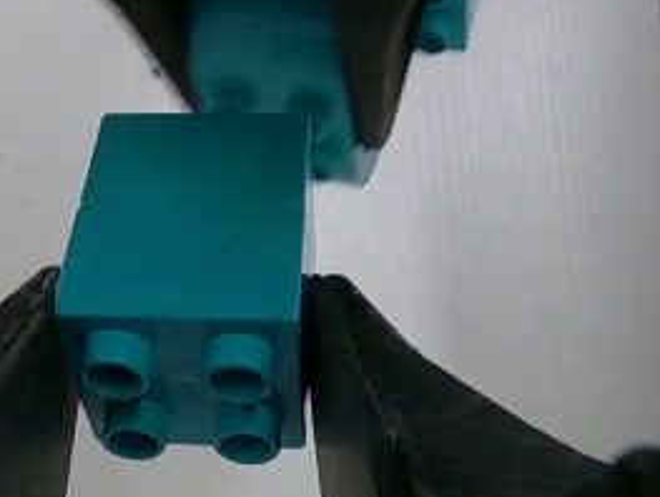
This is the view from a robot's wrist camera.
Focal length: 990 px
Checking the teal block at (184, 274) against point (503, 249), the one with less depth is the teal block at (184, 274).
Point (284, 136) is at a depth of fourteen centimetres.
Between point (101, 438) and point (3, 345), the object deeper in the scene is point (101, 438).
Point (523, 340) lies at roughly thirty-eight centimetres from the camera.
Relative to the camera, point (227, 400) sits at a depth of thirteen centimetres.
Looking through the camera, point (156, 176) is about fourteen centimetres away.
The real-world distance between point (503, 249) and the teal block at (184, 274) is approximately twenty-seven centimetres.
